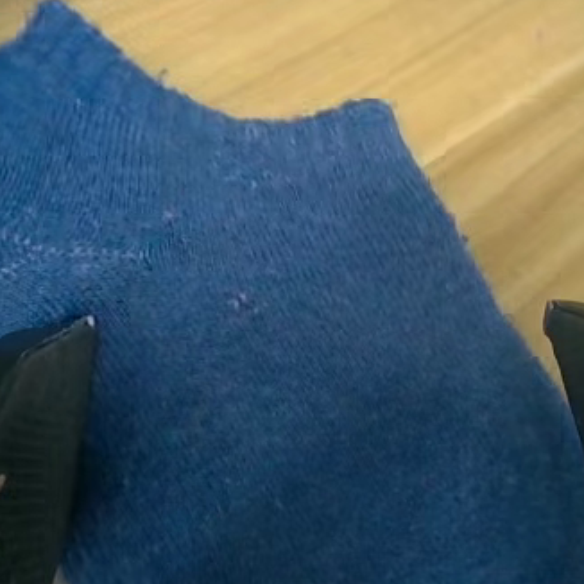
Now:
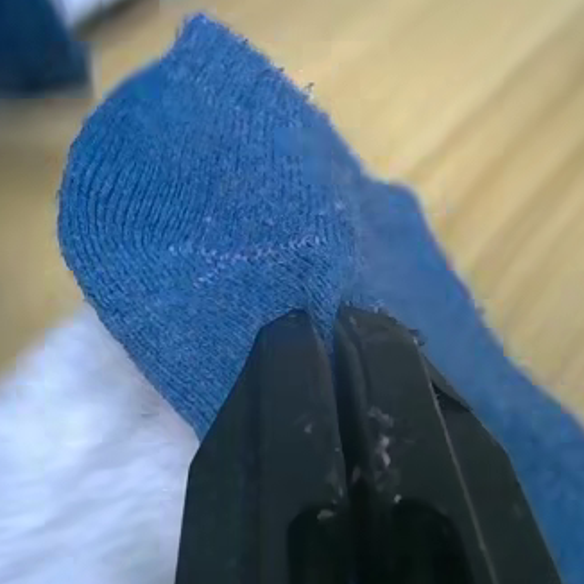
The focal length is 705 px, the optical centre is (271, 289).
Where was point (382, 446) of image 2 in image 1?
on the gripper
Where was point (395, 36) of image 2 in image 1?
out of view
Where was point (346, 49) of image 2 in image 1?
out of view
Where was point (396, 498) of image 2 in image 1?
on the gripper
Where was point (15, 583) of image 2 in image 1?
out of view
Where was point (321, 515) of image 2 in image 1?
on the gripper
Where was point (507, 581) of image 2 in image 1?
on the gripper
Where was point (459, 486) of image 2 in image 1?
on the gripper
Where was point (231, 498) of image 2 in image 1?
on the gripper
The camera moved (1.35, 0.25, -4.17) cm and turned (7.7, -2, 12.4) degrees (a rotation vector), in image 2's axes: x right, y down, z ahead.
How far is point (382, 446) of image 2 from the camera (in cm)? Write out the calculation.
Match in image 1: it moves with the camera, so can't triangulate
Depth by eye ≈ 6.7 cm
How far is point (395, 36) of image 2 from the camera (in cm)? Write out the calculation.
Match in image 1: out of view, so can't triangulate
Depth by eye ≈ 22.5 cm
